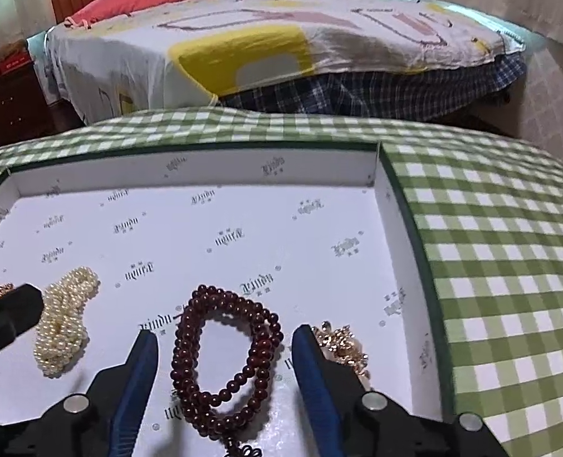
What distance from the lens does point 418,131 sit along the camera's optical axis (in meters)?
0.36

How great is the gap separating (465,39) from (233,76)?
2.821 feet

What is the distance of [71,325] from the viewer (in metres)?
0.14

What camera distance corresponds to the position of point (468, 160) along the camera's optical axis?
0.28 metres

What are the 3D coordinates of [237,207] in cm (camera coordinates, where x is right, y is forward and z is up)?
(-3.0, 23.1, 1.4)

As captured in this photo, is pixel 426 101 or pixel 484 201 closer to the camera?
pixel 484 201

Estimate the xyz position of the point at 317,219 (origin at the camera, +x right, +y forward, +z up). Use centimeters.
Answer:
(2.3, 22.1, 0.6)

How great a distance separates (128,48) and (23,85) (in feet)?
5.35

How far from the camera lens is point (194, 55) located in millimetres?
386

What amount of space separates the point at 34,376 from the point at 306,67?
505 mm

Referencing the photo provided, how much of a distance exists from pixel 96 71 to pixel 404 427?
0.84m

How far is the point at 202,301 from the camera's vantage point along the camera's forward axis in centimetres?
16.4

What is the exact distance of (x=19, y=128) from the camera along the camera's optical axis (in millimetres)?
1521

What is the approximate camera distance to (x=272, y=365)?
0.15 m

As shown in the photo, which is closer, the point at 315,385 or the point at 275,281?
the point at 315,385

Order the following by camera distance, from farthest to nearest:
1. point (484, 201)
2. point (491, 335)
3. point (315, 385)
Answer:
point (484, 201) > point (491, 335) > point (315, 385)

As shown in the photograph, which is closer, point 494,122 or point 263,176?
point 263,176

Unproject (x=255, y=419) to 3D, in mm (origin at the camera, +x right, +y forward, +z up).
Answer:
(-8, 128, -80)

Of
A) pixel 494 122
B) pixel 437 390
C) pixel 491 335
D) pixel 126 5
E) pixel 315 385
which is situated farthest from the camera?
pixel 126 5

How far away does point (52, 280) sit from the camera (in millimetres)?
183

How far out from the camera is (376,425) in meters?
0.07

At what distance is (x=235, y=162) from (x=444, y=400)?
0.654 ft

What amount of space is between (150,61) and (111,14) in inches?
60.81
